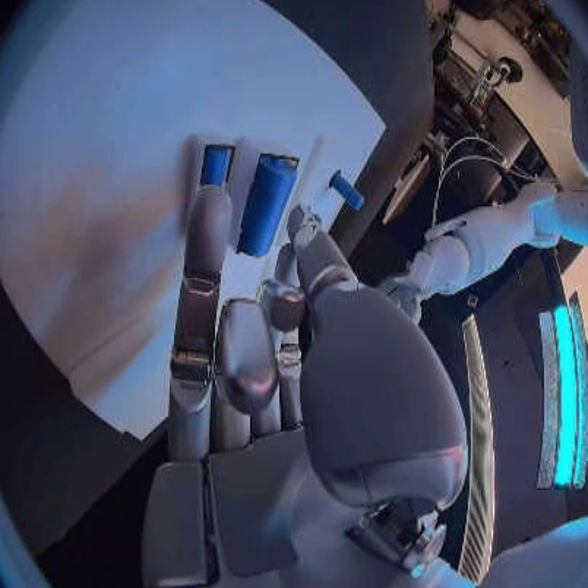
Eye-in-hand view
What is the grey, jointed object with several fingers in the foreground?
It is a robotic hand.
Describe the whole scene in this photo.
A grey robotic hand reaches over a pale tabletop holding several blue pieces, some of them set in a light-coloured holder. Another pale robotic arm comes in from the right, and cables and other equipment are visible in the background. A bright cyan strip glows at the right side of the view.
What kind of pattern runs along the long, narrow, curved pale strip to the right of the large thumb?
It has a pattern of fine, closely spaced parallel lines.
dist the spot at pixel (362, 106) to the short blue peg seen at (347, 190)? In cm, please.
8.2 cm
